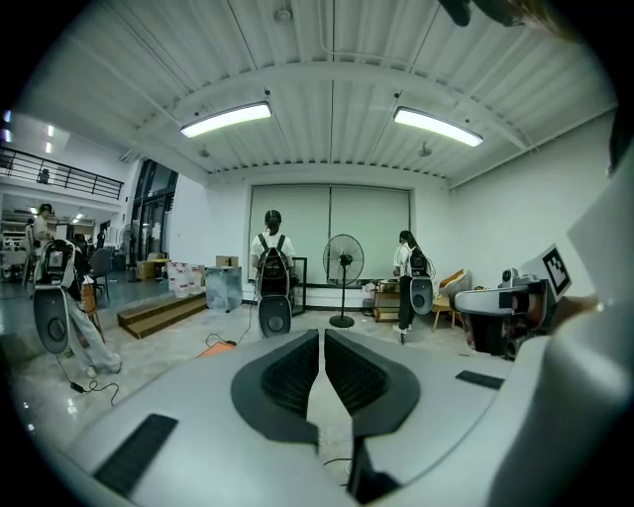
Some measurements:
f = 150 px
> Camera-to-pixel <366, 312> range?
269cm
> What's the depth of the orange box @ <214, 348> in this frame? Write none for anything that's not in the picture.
75cm
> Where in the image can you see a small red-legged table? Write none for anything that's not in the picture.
none
